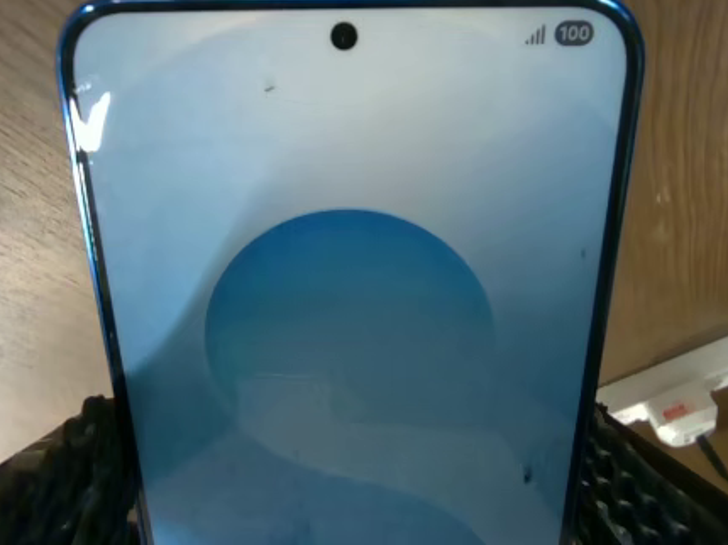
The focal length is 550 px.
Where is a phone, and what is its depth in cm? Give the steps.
Position in the image: (351, 149)
Opposite edges: (92, 270), (613, 266)
Size in pixels = sqrt((613 - 92)**2 + (270 - 266)**2) = 521 px
Actual size ~ 7.3 cm
Depth = focal length * actual size / size in pixels = 550 * 7.3 / 521 = 7.7 cm
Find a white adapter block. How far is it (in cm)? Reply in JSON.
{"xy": [662, 395], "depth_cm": 45.2}
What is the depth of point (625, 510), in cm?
7.8
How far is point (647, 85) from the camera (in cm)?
21.2
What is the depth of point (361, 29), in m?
0.066
